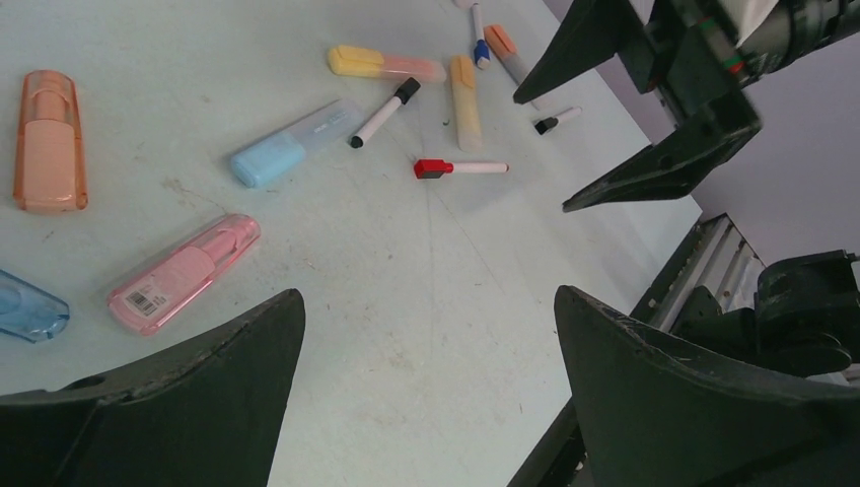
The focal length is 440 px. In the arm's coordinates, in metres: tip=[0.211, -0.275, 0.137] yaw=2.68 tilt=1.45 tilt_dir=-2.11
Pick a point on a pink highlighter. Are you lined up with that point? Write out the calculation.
Pink highlighter: at (144, 303)
Spot straight below the gripper: (311, 381)
Offset right in the image ~ -0.089 m
Offset up in the image ~ 0.023 m
Image right, in the arm's axes = (cos(yaw), sin(yaw)) = (cos(2.68), sin(2.68)) = (-0.895, 0.445)
Image up, in the arm's axes = (-sin(yaw), cos(yaw)) = (-0.445, -0.895)
Move = offset right * image right + offset up * image up = -0.089 * (-0.895, 0.445) + 0.023 * (-0.445, -0.895) = (0.069, -0.060) m
Target = tip + move = (0.211, -0.275) + (0.069, -0.060) = (0.280, -0.335) m
Distance to move = sqrt(0.069**2 + (-0.060)**2) = 0.091 m
Lined up (within 0.02 m)? 0.091 >= 0.02, so no
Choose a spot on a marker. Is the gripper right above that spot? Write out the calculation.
Marker: at (431, 167)
Spot straight below the gripper: (311, 381)
Offset right in the image ~ 0.069 m
Offset up in the image ~ 0.175 m
Image right, in the arm's axes = (cos(yaw), sin(yaw)) = (cos(2.68), sin(2.68)) = (-0.895, 0.445)
Image up, in the arm's axes = (-sin(yaw), cos(yaw)) = (-0.445, -0.895)
Move = offset right * image right + offset up * image up = 0.069 * (-0.895, 0.445) + 0.175 * (-0.445, -0.895) = (-0.140, -0.126) m
Target = tip + move = (0.211, -0.275) + (-0.140, -0.126) = (0.071, -0.401) m
Distance to move = sqrt((-0.140)**2 + (-0.126)**2) = 0.188 m
Lined up (within 0.02 m)? 0.188 >= 0.02, so no
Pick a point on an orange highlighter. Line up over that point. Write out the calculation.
Orange highlighter: at (49, 161)
Spot straight below the gripper: (311, 381)
Offset right in the image ~ -0.148 m
Offset up in the image ~ 0.085 m
Image right, in the arm's axes = (cos(yaw), sin(yaw)) = (cos(2.68), sin(2.68)) = (-0.895, 0.445)
Image up, in the arm's axes = (-sin(yaw), cos(yaw)) = (-0.445, -0.895)
Move = offset right * image right + offset up * image up = -0.148 * (-0.895, 0.445) + 0.085 * (-0.445, -0.895) = (0.095, -0.142) m
Target = tip + move = (0.211, -0.275) + (0.095, -0.142) = (0.306, -0.417) m
Distance to move = sqrt(0.095**2 + (-0.142)**2) = 0.171 m
Lined up to begin with (within 0.02 m)? 0.171 >= 0.02, so no
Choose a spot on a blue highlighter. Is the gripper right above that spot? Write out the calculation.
Blue highlighter: at (282, 149)
Spot straight below the gripper: (311, 381)
Offset right in the image ~ -0.045 m
Offset up in the image ~ 0.137 m
Image right, in the arm's axes = (cos(yaw), sin(yaw)) = (cos(2.68), sin(2.68)) = (-0.895, 0.445)
Image up, in the arm's axes = (-sin(yaw), cos(yaw)) = (-0.445, -0.895)
Move = offset right * image right + offset up * image up = -0.045 * (-0.895, 0.445) + 0.137 * (-0.445, -0.895) = (-0.021, -0.143) m
Target = tip + move = (0.211, -0.275) + (-0.021, -0.143) = (0.190, -0.418) m
Distance to move = sqrt((-0.021)**2 + (-0.143)**2) = 0.145 m
Lined up (within 0.02 m)? 0.145 >= 0.02, so no
